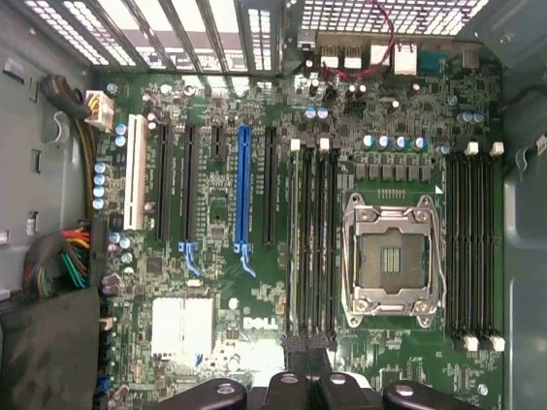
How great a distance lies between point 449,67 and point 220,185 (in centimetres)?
20.8

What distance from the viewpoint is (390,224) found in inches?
11.47

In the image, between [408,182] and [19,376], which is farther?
[408,182]

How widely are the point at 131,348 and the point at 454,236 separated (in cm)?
26.6

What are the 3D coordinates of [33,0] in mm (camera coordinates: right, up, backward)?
(-131, 112, -211)

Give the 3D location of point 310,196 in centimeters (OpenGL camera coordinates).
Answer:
(2.9, 0.7, -30.0)

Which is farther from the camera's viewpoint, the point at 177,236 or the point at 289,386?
the point at 177,236

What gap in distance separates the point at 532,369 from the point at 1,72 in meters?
0.388

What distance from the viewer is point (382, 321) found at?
11.63 inches

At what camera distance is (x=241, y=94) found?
30.6 centimetres

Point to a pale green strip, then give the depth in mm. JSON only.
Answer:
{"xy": [296, 240], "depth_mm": 298}

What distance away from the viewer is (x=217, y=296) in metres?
0.297

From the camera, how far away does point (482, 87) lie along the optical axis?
1.008 ft

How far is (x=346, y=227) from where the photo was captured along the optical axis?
0.976 ft

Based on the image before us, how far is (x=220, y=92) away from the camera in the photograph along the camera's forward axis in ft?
1.006

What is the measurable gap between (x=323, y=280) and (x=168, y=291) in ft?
0.395

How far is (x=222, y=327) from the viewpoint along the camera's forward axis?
29.6cm

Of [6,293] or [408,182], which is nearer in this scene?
[6,293]
